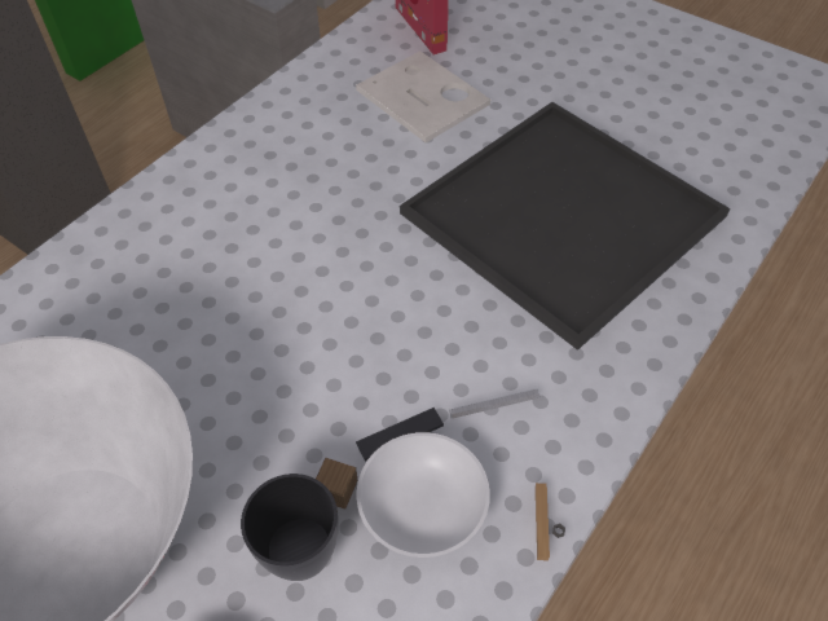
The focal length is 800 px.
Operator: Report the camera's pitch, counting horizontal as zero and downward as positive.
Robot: roughly 53°
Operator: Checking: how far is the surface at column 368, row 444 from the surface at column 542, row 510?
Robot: roughly 0.16 meters
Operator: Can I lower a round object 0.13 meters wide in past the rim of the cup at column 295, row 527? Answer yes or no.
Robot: no
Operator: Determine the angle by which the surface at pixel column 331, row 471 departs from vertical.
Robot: roughly 90°
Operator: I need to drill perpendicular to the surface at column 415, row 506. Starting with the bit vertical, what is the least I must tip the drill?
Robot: roughly 0°
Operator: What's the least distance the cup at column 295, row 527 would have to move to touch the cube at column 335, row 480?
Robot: roughly 0.01 meters
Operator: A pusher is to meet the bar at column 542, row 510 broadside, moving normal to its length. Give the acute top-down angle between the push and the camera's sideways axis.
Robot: roughly 4°
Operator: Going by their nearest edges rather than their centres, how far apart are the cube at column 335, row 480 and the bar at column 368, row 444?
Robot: roughly 0.02 meters
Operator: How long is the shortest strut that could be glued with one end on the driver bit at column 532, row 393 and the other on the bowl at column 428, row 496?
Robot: roughly 0.04 meters
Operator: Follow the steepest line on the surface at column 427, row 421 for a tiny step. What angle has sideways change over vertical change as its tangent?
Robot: roughly 89°
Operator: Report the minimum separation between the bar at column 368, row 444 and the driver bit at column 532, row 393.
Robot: roughly 0.01 meters
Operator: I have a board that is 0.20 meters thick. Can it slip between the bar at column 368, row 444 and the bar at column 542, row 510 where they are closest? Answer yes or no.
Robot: no
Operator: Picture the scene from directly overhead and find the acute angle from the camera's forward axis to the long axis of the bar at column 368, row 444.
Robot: roughly 64°
